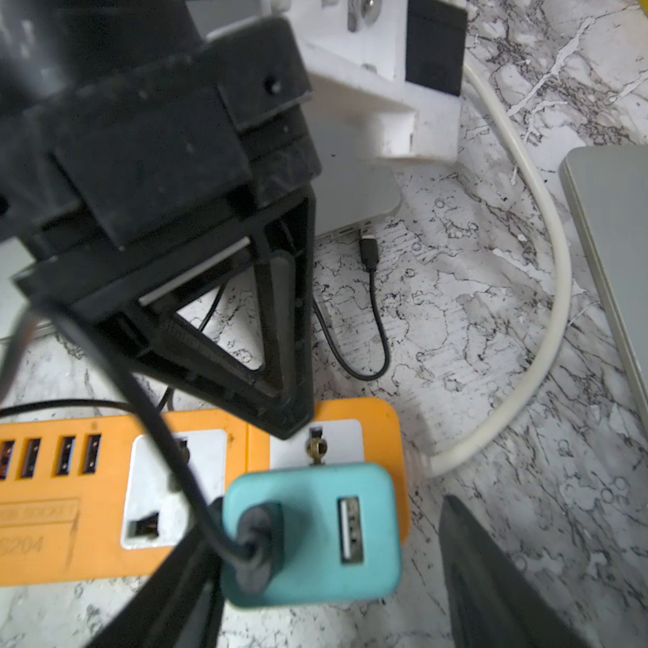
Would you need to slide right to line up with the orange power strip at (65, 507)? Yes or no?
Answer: no
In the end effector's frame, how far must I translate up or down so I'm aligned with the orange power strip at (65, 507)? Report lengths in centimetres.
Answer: down: 2.3
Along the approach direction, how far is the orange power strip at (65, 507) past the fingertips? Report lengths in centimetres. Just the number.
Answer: 2.1
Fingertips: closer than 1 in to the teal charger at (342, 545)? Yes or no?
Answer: yes
